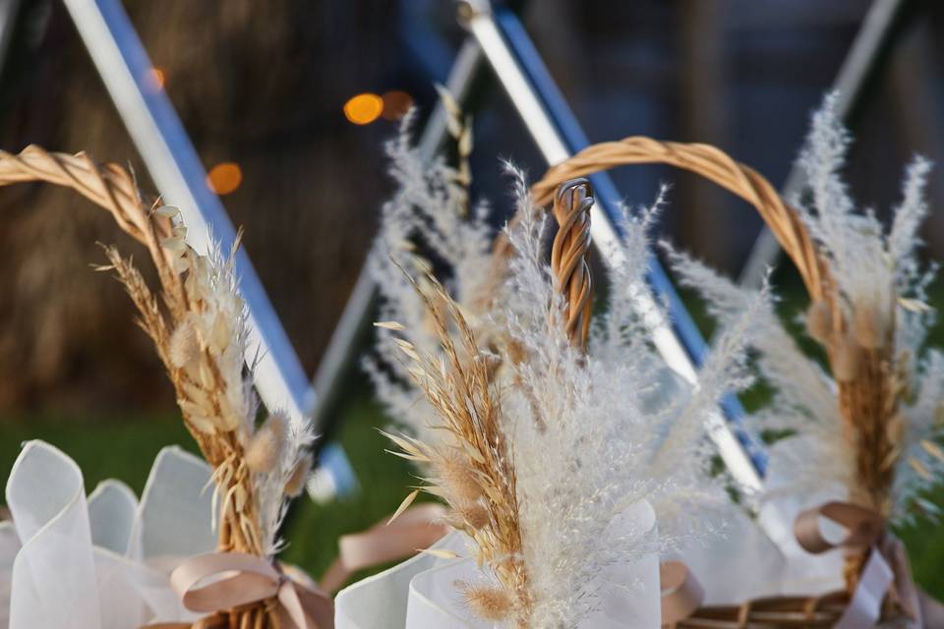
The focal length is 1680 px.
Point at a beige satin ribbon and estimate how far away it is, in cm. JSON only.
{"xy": [386, 543], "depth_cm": 109.6}
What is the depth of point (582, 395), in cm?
83.9
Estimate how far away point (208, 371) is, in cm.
90.5
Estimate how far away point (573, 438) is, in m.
0.83
